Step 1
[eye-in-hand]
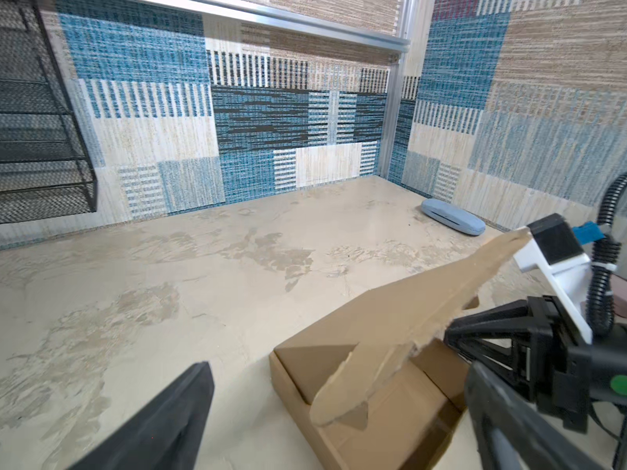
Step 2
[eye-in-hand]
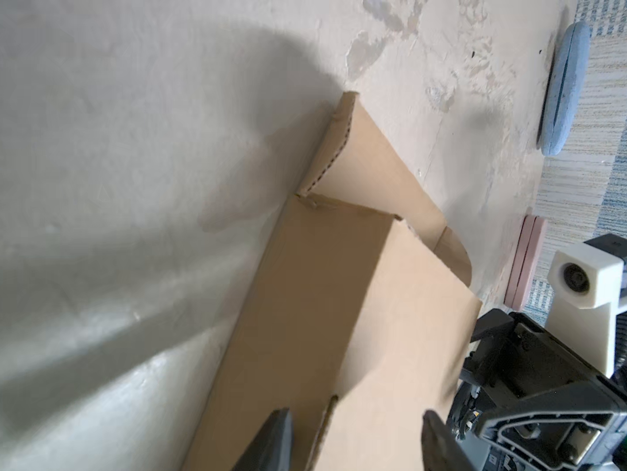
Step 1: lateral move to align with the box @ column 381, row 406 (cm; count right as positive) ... 5.0
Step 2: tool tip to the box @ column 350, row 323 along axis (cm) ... 1.5
